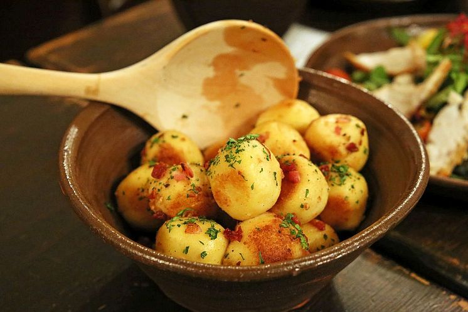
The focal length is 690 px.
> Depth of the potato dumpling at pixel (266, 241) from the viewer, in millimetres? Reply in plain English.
The potato dumpling at pixel (266, 241) sits about 348 millimeters away.
